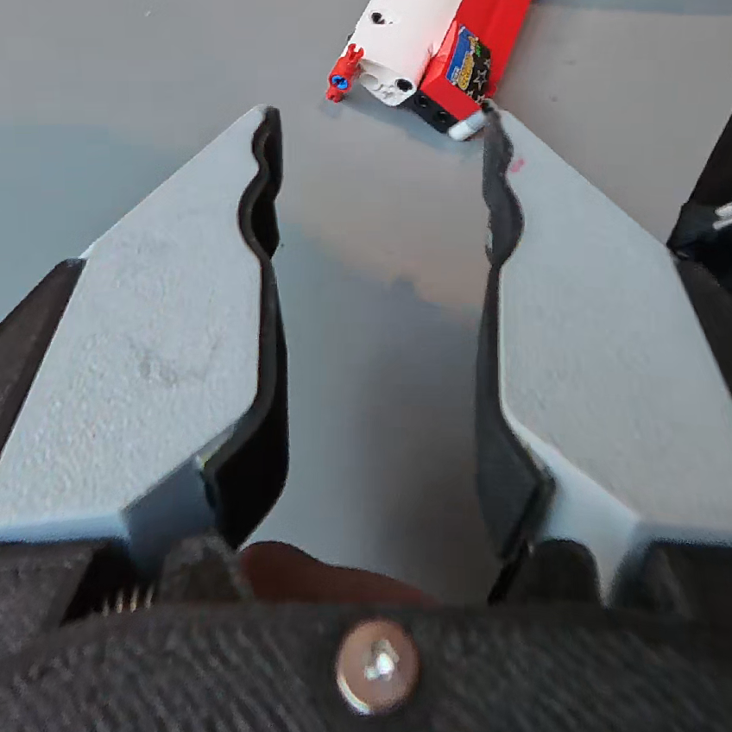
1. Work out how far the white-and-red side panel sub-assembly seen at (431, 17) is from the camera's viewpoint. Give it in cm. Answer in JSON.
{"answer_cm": 19.8}
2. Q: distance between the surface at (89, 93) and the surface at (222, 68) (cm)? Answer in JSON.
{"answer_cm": 4.0}
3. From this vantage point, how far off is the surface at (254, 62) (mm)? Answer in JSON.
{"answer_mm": 203}
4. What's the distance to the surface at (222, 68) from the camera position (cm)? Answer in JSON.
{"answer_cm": 20.0}
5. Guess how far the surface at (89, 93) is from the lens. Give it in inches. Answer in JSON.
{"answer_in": 7.3}
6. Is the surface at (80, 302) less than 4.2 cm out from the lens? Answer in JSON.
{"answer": false}
